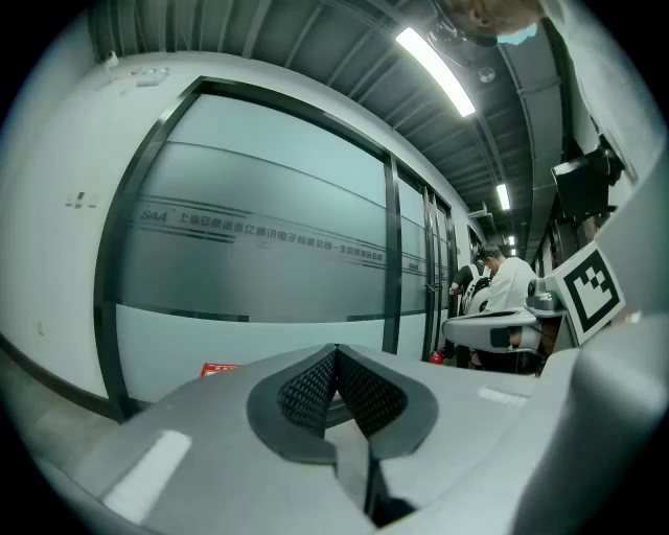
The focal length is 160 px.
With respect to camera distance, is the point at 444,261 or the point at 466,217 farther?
the point at 466,217

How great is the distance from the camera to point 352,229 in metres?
1.264

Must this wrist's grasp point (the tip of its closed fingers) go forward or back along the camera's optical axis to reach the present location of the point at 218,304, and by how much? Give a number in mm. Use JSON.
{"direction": "forward", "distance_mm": 640}

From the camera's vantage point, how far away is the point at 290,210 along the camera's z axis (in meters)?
1.002

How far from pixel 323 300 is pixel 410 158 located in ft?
8.011

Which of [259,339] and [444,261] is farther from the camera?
[444,261]

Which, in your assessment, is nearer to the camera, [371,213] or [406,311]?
[371,213]

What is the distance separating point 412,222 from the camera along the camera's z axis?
1815 mm

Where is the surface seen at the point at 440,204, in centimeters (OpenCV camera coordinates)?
(196.7, -112.7, 245.5)

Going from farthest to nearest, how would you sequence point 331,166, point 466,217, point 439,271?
point 466,217
point 439,271
point 331,166

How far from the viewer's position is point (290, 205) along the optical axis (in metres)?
1.005

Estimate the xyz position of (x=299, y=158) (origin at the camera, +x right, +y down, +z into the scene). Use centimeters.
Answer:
(-25.7, -82.5, 105.9)

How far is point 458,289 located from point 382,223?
1.187 meters

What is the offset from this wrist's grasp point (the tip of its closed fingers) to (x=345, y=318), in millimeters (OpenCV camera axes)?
(87, 348, 1054)

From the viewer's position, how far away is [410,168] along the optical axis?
1.794 m

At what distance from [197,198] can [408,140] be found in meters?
3.115

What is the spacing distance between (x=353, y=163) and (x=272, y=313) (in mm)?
1458

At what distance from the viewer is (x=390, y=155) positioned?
1583mm

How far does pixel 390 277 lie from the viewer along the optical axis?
56.38 inches

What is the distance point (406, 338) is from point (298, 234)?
1.543 metres

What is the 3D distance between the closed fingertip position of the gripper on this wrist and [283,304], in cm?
90.7

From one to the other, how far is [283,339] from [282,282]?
14.15 inches

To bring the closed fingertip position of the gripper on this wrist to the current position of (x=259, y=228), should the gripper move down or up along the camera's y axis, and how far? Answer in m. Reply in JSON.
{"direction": "up", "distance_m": 0.282}

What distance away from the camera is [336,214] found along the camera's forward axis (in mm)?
1191

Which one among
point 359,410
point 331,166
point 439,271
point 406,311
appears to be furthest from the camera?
point 439,271

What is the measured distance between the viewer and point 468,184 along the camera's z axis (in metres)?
2.949

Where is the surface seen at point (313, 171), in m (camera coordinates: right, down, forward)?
(-0.155, -0.728, 1.111)
